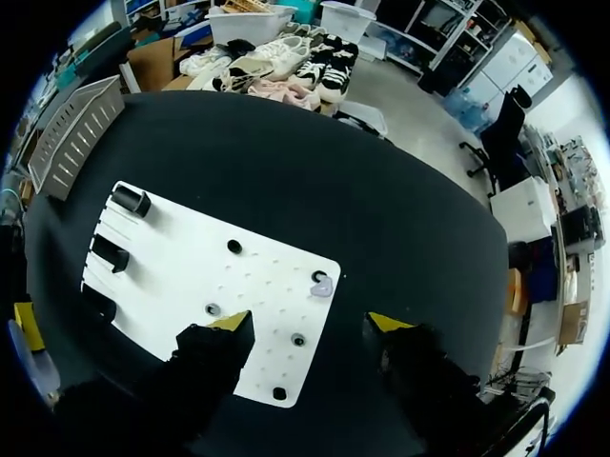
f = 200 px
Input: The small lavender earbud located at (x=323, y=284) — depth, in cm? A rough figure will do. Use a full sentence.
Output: The small lavender earbud located at (x=323, y=284) has a depth from the camera of 15 cm.
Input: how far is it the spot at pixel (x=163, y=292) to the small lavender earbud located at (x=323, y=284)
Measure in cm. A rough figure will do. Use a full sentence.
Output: In the real scene, the spot at pixel (x=163, y=292) and the small lavender earbud located at (x=323, y=284) are separated by 15 cm, point to point.
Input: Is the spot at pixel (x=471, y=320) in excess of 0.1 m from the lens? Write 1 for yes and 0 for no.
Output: 1
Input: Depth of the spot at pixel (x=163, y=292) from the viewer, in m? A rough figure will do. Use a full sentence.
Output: The depth of the spot at pixel (x=163, y=292) is 0.15 m.
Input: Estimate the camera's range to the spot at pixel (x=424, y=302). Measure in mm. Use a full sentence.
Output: Seen from the camera, the spot at pixel (x=424, y=302) lies at a depth of 206 mm.
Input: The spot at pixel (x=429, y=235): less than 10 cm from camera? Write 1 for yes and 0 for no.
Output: 0
